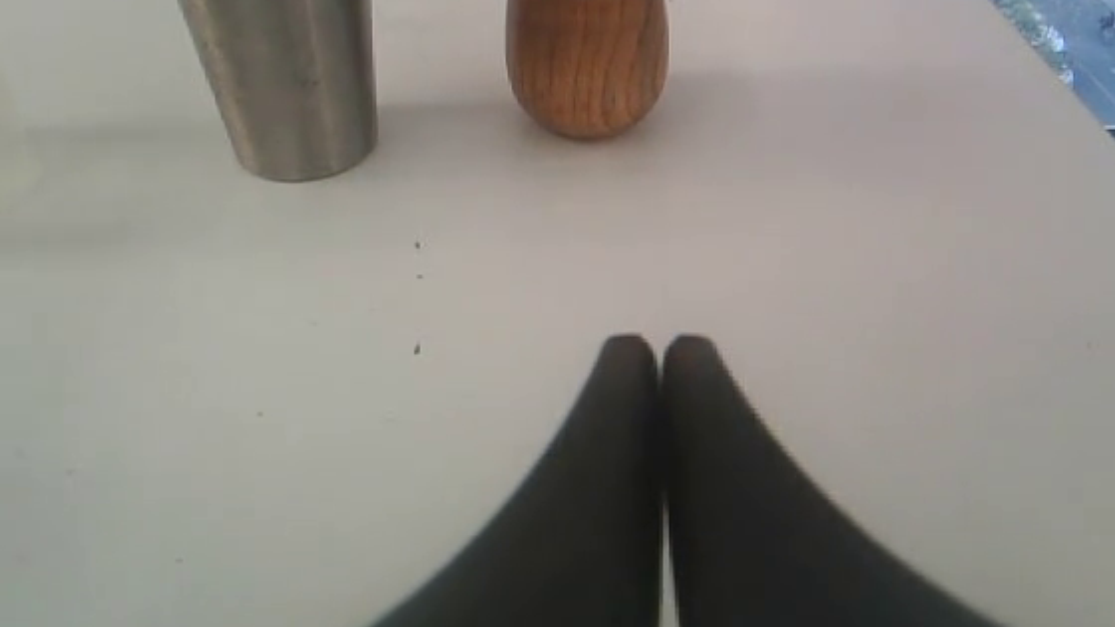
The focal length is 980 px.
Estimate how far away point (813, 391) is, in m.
0.355
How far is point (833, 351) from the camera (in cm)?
37.2
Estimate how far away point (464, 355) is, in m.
0.363
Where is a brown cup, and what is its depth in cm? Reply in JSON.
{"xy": [586, 28], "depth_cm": 43.3}
